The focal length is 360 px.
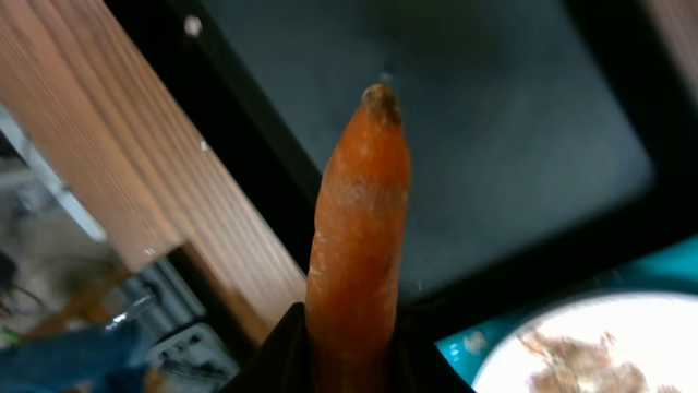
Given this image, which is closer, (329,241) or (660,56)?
(329,241)

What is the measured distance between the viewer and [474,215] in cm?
20.1

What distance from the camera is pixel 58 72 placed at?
24.8 centimetres

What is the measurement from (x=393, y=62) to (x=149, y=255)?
0.759 ft

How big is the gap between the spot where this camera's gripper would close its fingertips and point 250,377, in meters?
0.04

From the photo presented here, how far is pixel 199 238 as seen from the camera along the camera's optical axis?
10.19 inches

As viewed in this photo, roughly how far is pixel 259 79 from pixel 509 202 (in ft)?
0.53

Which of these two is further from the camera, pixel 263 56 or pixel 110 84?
pixel 110 84

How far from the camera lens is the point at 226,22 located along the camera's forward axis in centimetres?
20.5

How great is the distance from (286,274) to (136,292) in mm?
118

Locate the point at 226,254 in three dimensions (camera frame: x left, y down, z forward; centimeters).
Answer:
(9.0, 4.2, 25.7)

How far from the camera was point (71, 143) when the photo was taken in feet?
0.86

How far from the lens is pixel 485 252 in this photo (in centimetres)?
20.5

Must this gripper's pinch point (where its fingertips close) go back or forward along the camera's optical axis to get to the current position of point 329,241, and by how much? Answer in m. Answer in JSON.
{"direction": "back", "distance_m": 0.024}

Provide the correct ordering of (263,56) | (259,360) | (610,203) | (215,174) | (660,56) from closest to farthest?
(259,360) < (660,56) < (610,203) < (263,56) < (215,174)

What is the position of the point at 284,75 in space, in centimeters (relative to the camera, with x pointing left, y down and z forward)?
(3.9, -7.1, 20.6)

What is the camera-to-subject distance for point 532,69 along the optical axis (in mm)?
173

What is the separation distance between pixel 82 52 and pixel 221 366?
0.24 m

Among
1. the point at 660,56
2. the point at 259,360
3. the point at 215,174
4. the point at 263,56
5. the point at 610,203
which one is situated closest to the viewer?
the point at 259,360

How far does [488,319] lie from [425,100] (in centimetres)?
13.0

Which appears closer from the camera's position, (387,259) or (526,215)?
(387,259)

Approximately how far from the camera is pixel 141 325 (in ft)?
0.88

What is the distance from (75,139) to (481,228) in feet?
0.96

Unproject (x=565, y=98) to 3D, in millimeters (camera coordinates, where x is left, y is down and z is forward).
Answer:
(-106, -49, 173)

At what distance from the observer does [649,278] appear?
0.19 metres

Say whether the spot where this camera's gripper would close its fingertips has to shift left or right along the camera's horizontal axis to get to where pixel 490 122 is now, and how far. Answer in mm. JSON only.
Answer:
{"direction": "right", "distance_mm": 74}

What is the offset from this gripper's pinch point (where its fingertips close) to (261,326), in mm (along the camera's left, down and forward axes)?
(67, 64, 173)
